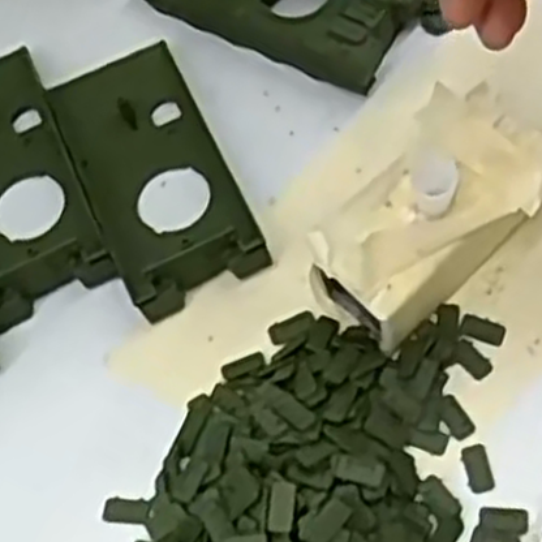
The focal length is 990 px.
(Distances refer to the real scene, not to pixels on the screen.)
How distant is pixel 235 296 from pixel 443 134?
0.287 feet

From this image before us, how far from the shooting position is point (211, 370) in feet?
1.06

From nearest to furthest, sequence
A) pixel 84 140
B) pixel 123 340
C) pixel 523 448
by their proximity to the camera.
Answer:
pixel 523 448 < pixel 123 340 < pixel 84 140

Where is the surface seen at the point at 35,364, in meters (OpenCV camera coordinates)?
(-0.076, 0.030, 0.334)

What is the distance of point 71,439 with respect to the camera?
32.2cm

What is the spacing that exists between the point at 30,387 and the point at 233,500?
0.278ft

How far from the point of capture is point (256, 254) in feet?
1.07

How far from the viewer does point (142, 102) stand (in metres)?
0.37

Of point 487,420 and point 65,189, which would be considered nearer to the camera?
point 487,420

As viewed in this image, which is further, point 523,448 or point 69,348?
point 69,348

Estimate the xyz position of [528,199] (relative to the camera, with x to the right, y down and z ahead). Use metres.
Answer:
(0.077, -0.021, 0.291)

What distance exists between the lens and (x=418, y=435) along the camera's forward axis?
0.30 metres

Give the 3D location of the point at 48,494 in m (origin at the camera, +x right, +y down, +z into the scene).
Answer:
(-0.068, 0.069, 0.316)

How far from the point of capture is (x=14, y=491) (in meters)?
0.32

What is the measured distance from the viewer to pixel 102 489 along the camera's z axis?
1.026 ft

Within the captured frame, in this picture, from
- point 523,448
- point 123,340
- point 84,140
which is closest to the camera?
point 523,448

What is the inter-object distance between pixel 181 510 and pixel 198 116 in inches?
5.63

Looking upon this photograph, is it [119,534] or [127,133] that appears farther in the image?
[127,133]

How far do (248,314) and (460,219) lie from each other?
0.261 feet

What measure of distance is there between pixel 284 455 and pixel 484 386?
0.07m

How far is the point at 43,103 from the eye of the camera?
0.38m

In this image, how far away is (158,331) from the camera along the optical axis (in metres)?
0.33

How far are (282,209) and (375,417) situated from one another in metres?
0.08
